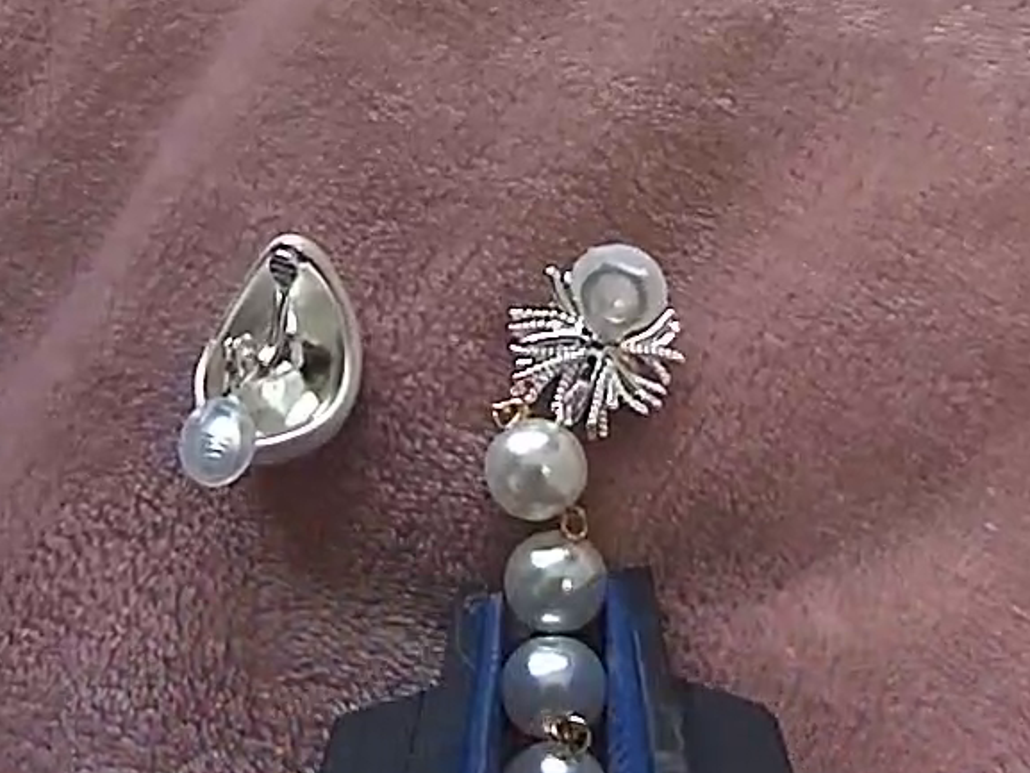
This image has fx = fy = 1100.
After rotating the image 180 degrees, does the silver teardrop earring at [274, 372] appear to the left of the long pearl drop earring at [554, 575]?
no
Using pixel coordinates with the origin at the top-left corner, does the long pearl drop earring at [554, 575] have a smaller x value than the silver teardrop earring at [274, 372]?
no
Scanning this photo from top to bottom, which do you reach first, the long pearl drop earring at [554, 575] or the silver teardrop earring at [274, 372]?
the silver teardrop earring
